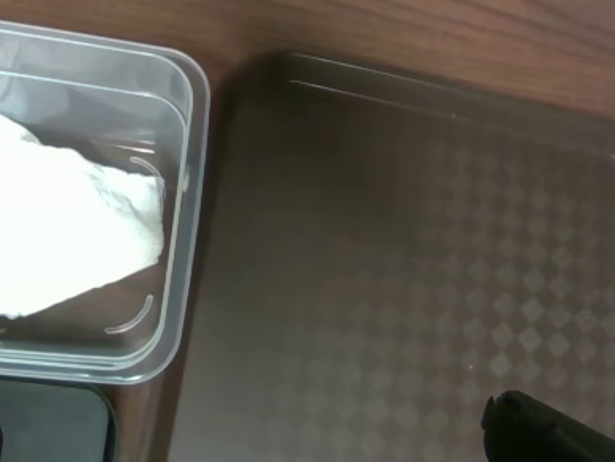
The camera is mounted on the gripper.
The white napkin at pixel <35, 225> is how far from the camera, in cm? 25.2
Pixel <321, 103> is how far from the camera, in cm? 32.0
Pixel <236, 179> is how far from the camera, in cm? 29.8
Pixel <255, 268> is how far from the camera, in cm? 29.0
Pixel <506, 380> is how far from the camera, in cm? 31.3
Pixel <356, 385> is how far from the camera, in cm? 29.1
